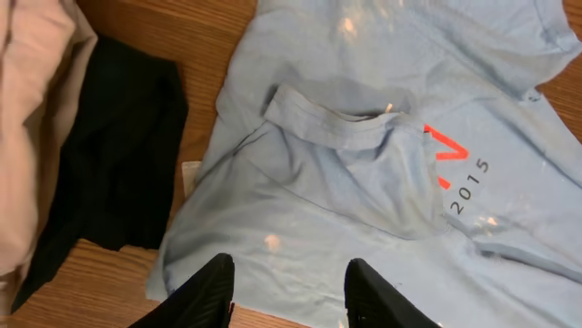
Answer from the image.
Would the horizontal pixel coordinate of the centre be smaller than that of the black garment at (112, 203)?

no

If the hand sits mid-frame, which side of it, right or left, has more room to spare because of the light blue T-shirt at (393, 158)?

left

